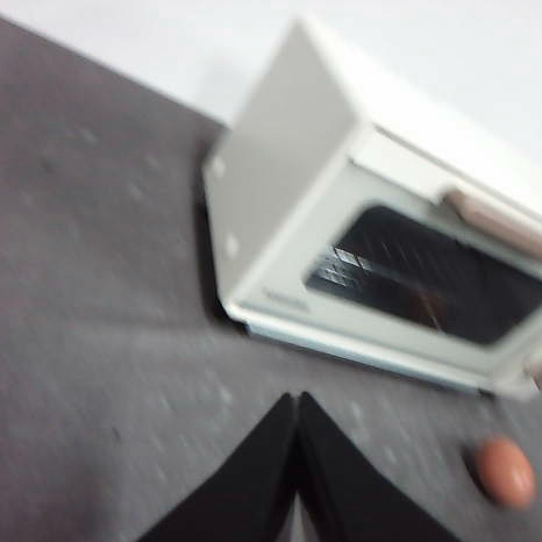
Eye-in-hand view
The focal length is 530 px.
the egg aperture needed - 1.8 inches
